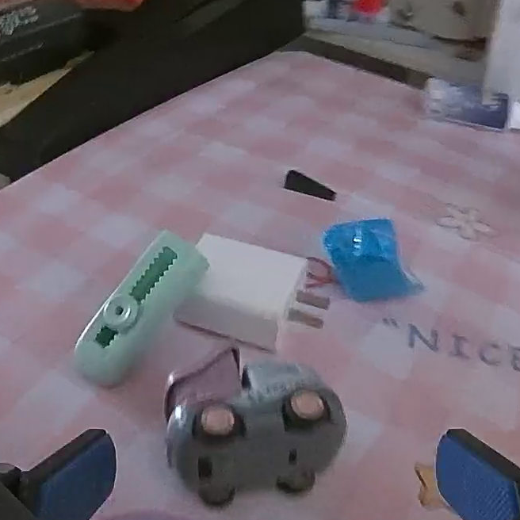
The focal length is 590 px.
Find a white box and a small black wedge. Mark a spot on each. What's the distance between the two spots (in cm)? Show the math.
White box: at (249, 287), depth ≈ 26.0 cm
Small black wedge: at (305, 184), depth ≈ 36.3 cm
Offset in the image plane ≈ 7.2 cm
Depth offset = 36.3 − 26.0 = 10.3 cm
Distance = √(offset in the image plane² + depth offset²) = √(7.2² + 10.3²) = 12.6 cm
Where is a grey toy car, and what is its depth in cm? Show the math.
Location: (257, 437)
Edge pixels: (165, 437), (342, 409)
Apparent span = √((342 − 165)² + (437 − 409)²) = 179 px
Real span ≈ 6.0 cm
Distance from the camera = focal length × real span ÷ apparent span = 590 × 6.0 ÷ 179 = 19.8 cm
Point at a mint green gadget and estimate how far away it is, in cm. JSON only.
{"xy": [138, 311], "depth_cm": 23.8}
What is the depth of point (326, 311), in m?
0.29
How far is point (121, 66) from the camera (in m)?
0.42
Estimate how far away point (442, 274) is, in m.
0.32
